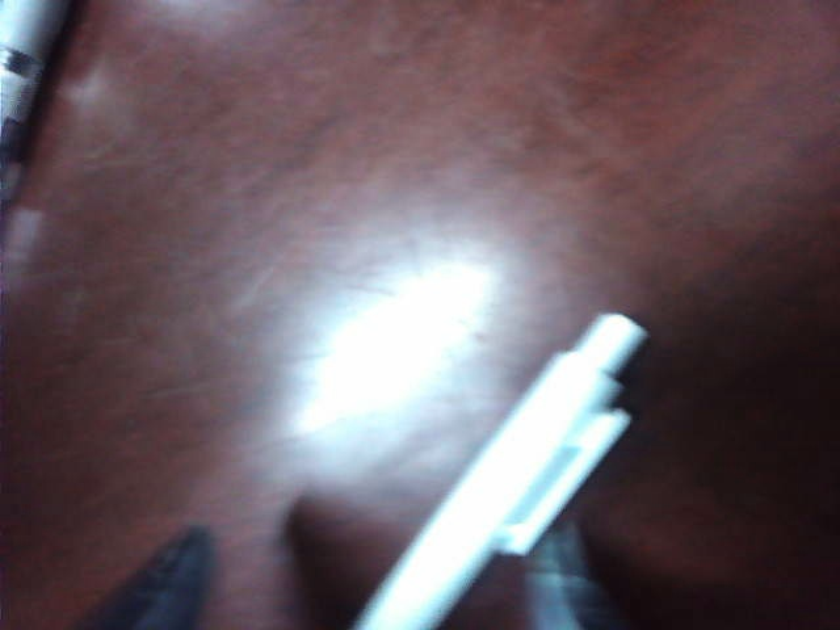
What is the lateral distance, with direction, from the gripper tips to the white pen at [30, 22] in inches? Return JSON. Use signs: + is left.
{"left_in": 3.1}
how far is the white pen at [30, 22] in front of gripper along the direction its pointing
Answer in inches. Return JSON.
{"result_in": 3.1}
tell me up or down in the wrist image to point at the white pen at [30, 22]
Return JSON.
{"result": "up"}
